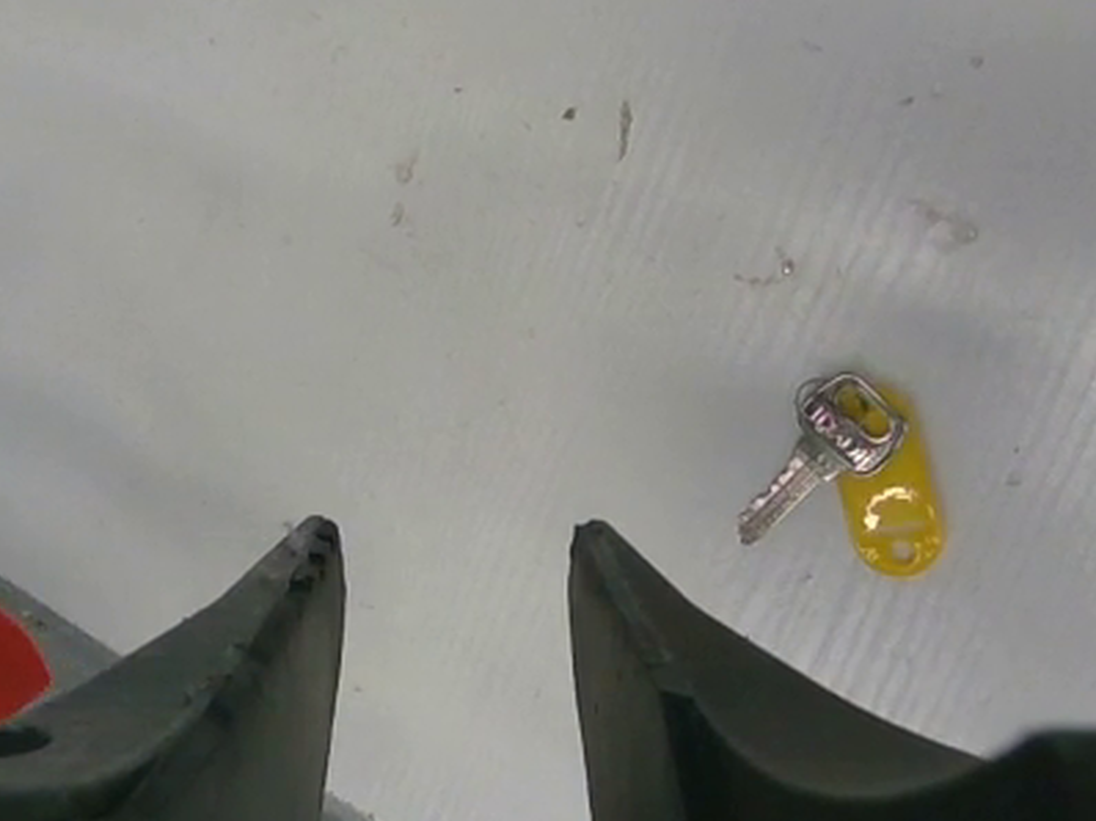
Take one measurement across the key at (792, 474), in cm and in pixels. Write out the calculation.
Actual size: about 5.1 cm
Edge pixels: (738, 529), (876, 391)
Apparent size = sqrt((876 - 738)^2 + (529 - 391)^2) = 195 px
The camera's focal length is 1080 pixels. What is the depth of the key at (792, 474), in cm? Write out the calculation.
Depth = focal length * actual size / apparent size = 1080 * 5.1 / 195 = 28.2 cm
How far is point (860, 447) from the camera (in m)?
0.267
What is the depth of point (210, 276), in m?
0.356
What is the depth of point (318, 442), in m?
0.344
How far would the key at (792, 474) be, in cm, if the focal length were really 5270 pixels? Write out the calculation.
Depth = focal length * actual size / apparent size = 5270 * 5.1 / 195 = 137.8 cm
